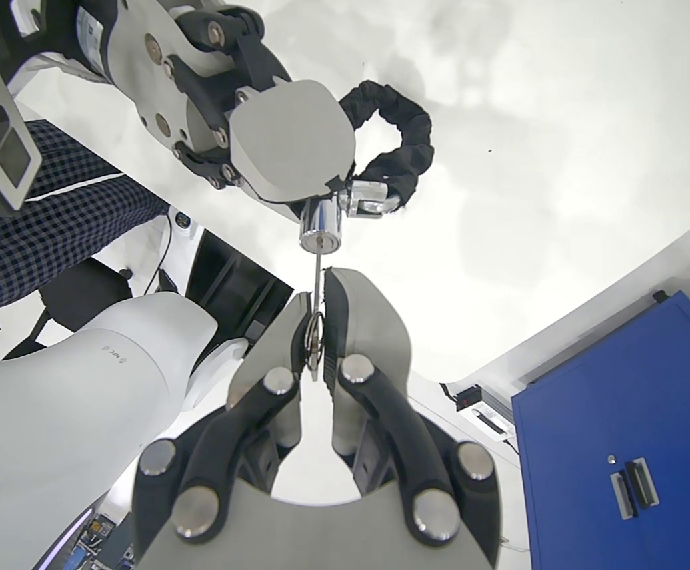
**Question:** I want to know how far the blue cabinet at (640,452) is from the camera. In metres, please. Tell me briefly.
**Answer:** Depth: 0.716 metres.

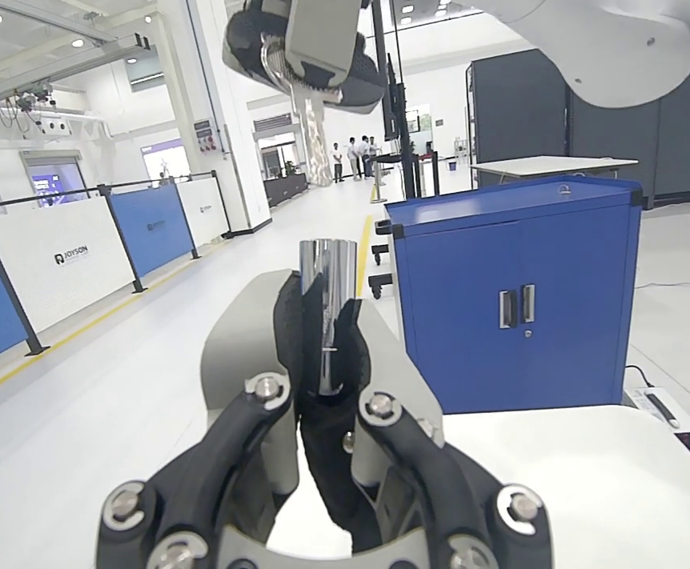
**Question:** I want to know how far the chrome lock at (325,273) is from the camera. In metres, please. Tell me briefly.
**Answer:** Depth: 0.120 metres.

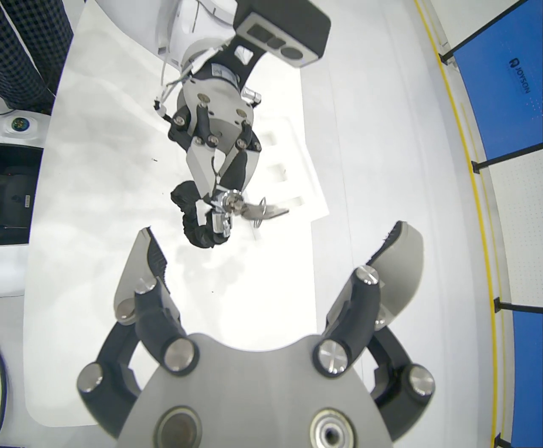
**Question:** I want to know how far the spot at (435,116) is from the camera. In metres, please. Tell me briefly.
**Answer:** Depth: 1.832 metres.

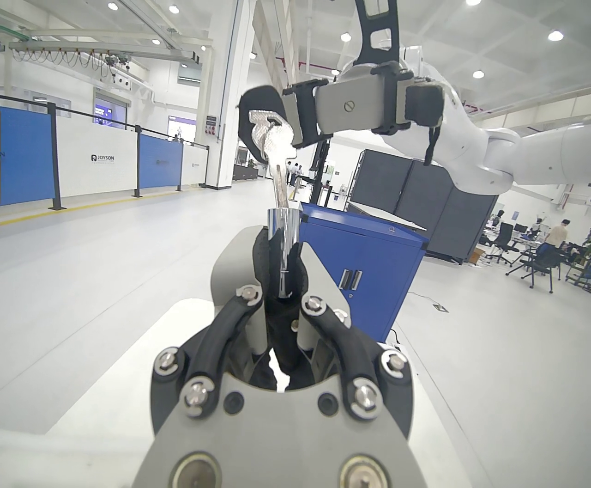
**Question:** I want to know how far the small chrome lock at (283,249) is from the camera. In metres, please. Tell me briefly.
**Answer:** Depth: 0.119 metres.

